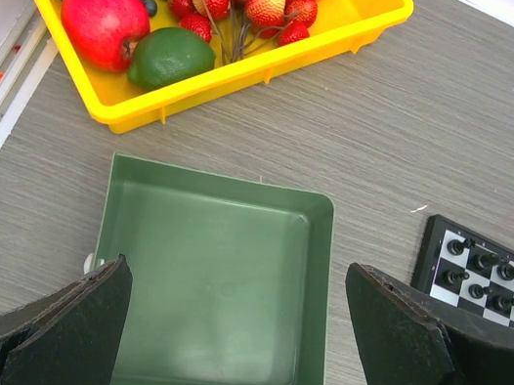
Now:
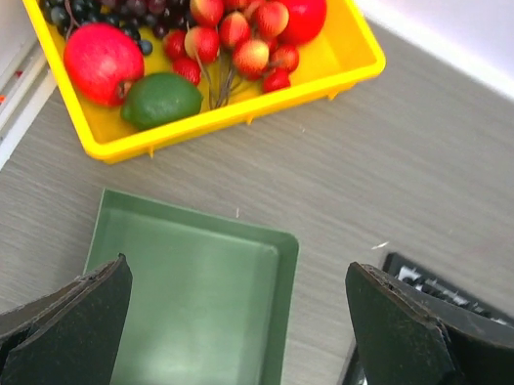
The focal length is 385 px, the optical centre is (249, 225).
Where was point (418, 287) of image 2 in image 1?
[465, 252]
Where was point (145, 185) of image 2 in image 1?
[158, 155]
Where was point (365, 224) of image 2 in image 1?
[401, 186]
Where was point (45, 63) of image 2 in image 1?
[43, 31]
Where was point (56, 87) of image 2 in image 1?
[56, 54]
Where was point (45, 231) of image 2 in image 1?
[53, 209]
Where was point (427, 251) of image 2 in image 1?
[471, 213]
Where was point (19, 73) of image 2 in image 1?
[17, 48]
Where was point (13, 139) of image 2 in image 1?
[13, 113]
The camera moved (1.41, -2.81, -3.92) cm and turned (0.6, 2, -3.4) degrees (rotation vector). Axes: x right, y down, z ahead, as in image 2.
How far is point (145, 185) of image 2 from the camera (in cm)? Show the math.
In image 1: (158, 155)
Lens distortion: small
With the camera's turn undone = (158, 155) rotated by (-0.6, -2, 3.4) degrees = (148, 153)
Disparity in y = 153 - 185 = -32 px
Pixels from centre = 153 - 225 = -72 px
Depth = (focal length * move down - pixels from centre * move ahead) / disparity = (385 * (-2.81) - (-72) * (-3.92)) / (-32) = (-1081.85 - 282.24) / (-32) = -1364.09 / (-32) = 42.6 cm
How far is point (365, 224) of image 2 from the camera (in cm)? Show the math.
In image 1: (401, 186)
Lens distortion: small
With the camera's turn undone = (401, 186) rotated by (-0.6, -2, 3.4) degrees = (387, 199)
Disparity in y = 199 - 224 = -25 px
Pixels from centre = 199 - 225 = -26 px
Depth = (focal length * move down - pixels from centre * move ahead) / disparity = (385 * (-2.81) - (-26) * (-3.92)) / (-25) = (-1081.85 - 101.92) / (-25) = -1183.77 / (-25) = 47.4 cm
